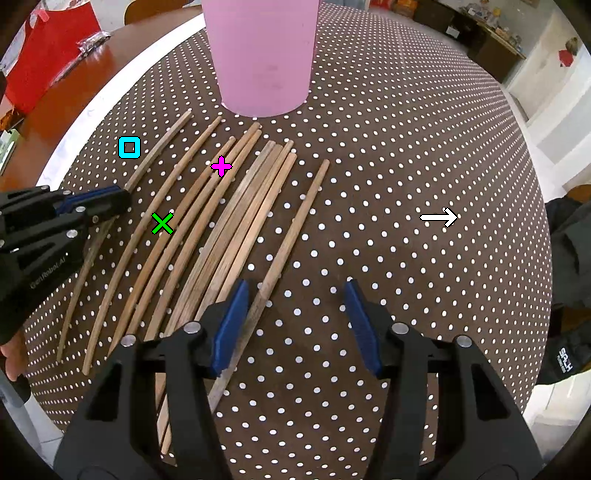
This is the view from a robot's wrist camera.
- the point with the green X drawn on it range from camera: 15 cm
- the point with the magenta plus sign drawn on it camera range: 16 cm
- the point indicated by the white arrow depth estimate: 16 cm
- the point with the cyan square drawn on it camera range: 17 cm
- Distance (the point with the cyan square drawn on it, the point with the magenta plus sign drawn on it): 11 cm
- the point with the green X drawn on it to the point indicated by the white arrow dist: 23 cm
